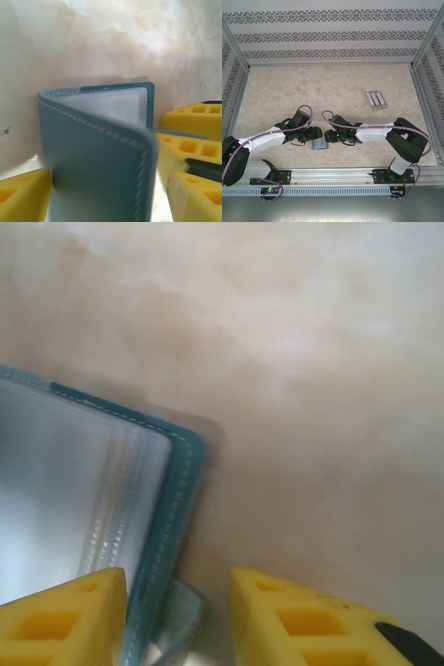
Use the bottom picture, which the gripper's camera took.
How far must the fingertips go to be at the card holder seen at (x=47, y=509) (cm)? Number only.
4.6

